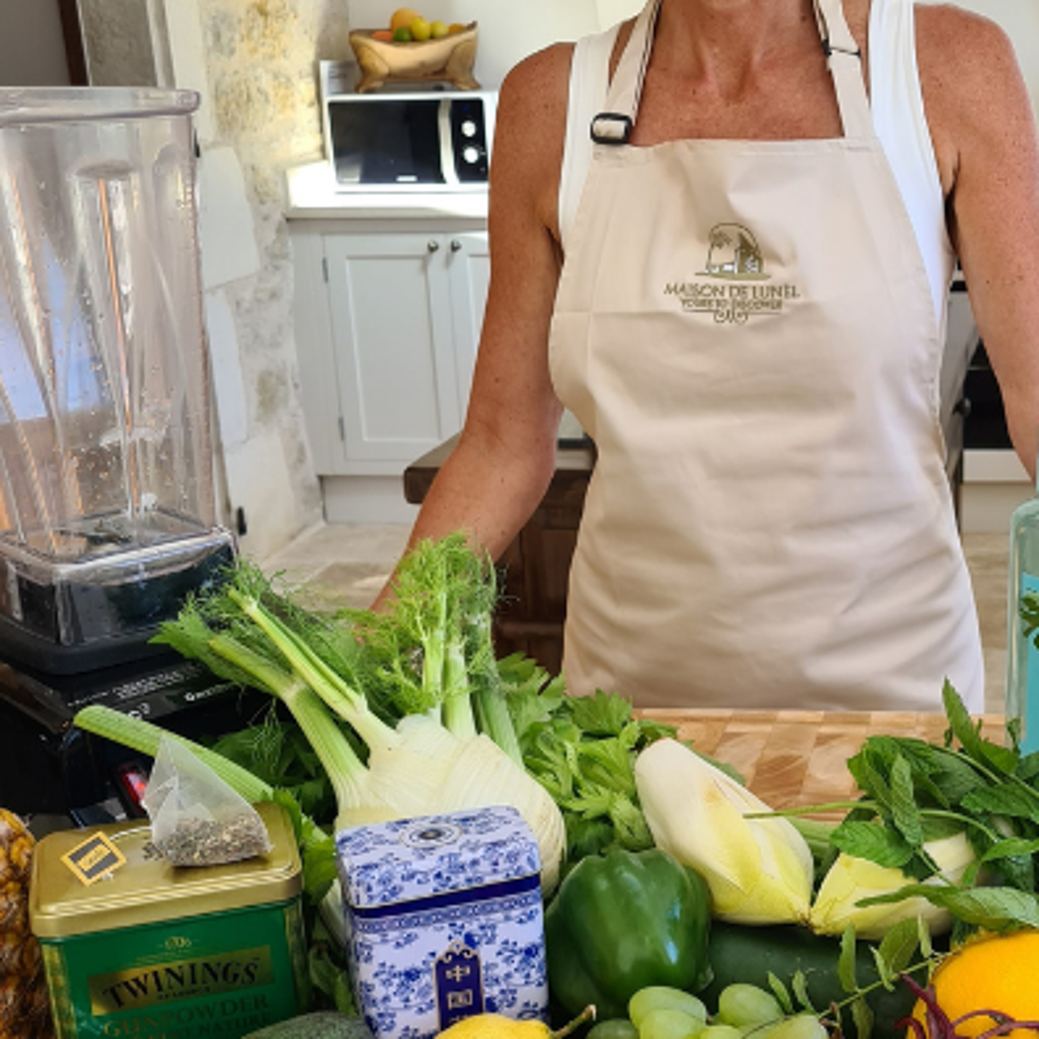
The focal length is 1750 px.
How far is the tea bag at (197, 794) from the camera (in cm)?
98.0
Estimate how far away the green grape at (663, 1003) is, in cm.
96.4
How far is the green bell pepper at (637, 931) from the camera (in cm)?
103.0
